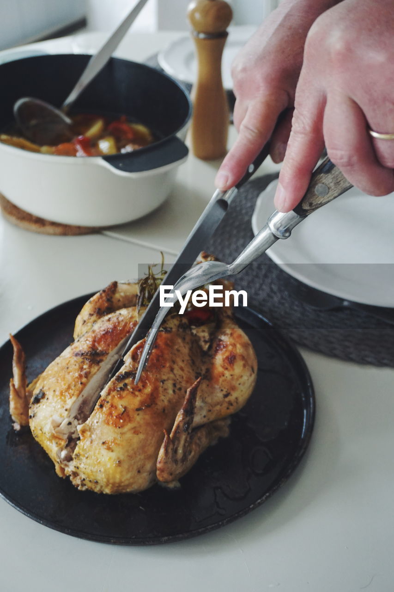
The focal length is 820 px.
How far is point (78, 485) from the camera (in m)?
0.657
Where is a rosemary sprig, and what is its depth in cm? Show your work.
Location: (149, 285)
Edges: (136, 311), (163, 255)
Apparent span = sqrt((163 - 136)^2 + (311 - 255)^2) = 62 px
Real span ≈ 5.7 cm
Depth = focal length * real span / apparent span = 820 * 5.7 / 62 = 75.4 cm
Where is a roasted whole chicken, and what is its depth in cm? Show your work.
Location: (127, 410)
Edges: (15, 427), (253, 353)
Apparent span = sqrt((253 - 15)^2 + (427 - 353)^2) = 249 px
Real span ≈ 20.7 cm
Depth = focal length * real span / apparent span = 820 * 20.7 / 249 = 68.2 cm
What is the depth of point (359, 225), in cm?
94.4
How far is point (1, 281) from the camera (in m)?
0.911
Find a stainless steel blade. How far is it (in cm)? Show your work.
Location: (182, 263)
Edges: (107, 380), (233, 187)
Apparent span = sqrt((233 - 107)^2 + (380 - 187)^2) = 230 px
Real span ≈ 21.8 cm
Depth = focal length * real span / apparent span = 820 * 21.8 / 230 = 77.7 cm
